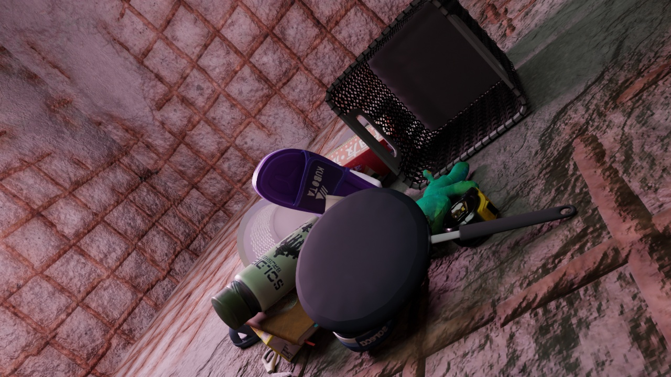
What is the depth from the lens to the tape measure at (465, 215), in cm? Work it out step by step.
Opposite edges: (453, 240), (492, 203)
Actual size across the view: about 6.9 cm
Size in pixels = sqrt((492 - 453)^2 + (240 - 203)^2) = 54 px
Focal length: about 480 px
Depth = focal length * actual size / size in pixels = 480 * 6.9 / 54 = 61.3 cm
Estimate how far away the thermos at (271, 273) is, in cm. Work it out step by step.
Opposite edges: (211, 301), (319, 217)
Actual size across the view: about 23.1 cm
Size in pixels = sqrt((319 - 211)^2 + (301 - 217)^2) = 137 px
Depth = focal length * actual size / size in pixels = 480 * 23.1 / 137 = 80.9 cm
